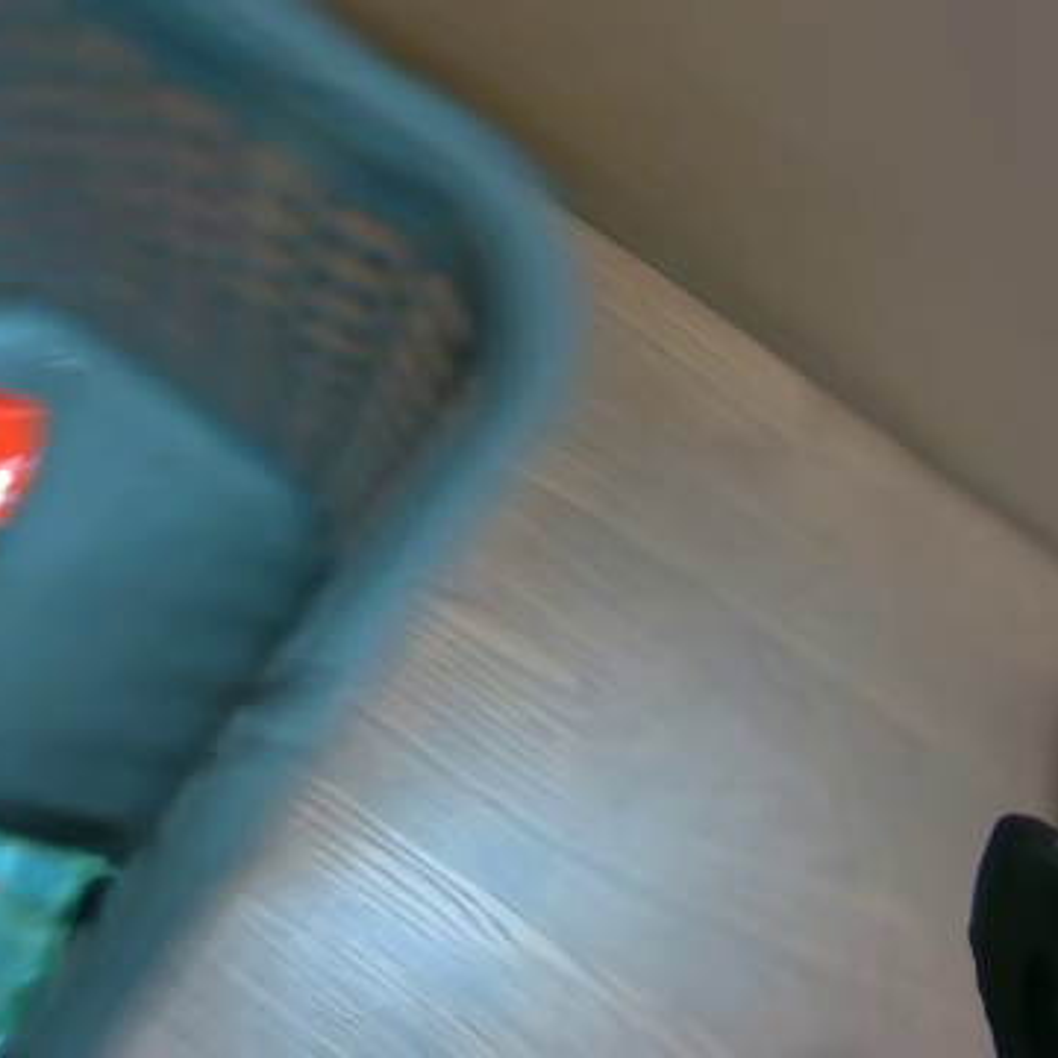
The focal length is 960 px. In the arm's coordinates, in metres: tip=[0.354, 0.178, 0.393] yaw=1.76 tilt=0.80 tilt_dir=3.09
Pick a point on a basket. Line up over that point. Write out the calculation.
Basket: at (121, 195)
Going straight down, the gripper lands at: (256, 845)
Gap right in the image ≈ -0.078 m
Gap up in the image ≈ 0.239 m
Image right, in the arm's axes = (cos(yaw), sin(yaw)) = (cos(1.76), sin(1.76)) = (-0.188, 0.982)
Image up, in the arm's axes = (-sin(yaw), cos(yaw)) = (-0.982, -0.188)
Move = gap right × image right + gap up × image up = -0.078 × (-0.188, 0.982) + 0.239 × (-0.982, -0.188) = (-0.220, -0.122) m
Goal = tip + move = (0.354, 0.178) + (-0.220, -0.122) = (0.134, 0.056) m
Length of the move = √((-0.220)² + (-0.122)²) = 0.252 m
Already lined up (within 0.02 m)? 0.252 ≥ 0.02, so no
